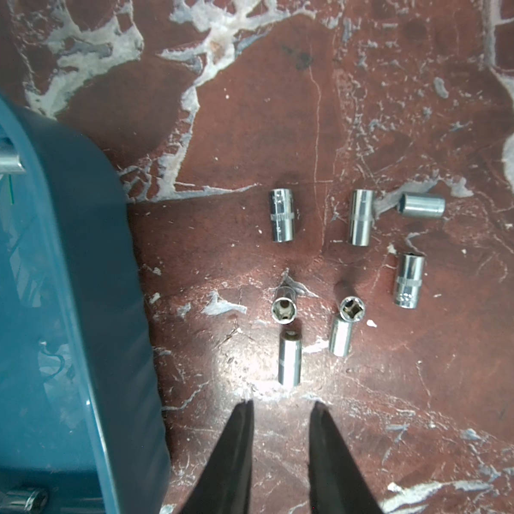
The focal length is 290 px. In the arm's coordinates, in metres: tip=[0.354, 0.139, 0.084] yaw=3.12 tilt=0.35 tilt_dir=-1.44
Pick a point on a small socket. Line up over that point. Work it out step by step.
Small socket: pixel (283, 307)
Where the gripper would land: (286, 339)
Offset right in the image ≈ -0.001 m
Offset up in the image ≈ 0.018 m
Image right, in the arm's axes = (cos(yaw), sin(yaw)) = (cos(3.12), sin(3.12)) = (-1.000, 0.022)
Image up, in the arm's axes = (-sin(yaw), cos(yaw)) = (-0.022, -1.000)
Move = offset right × image right + offset up × image up = -0.001 × (-1.000, 0.022) + 0.018 × (-0.022, -1.000) = (0.001, -0.018) m
Target = tip + move = (0.354, 0.139) + (0.001, -0.018) = (0.355, 0.121) m
Length of the move = √(0.001² + (-0.018)²) = 0.018 m
Already lined up (within 0.02 m)? 0.018 < 0.02, so yes
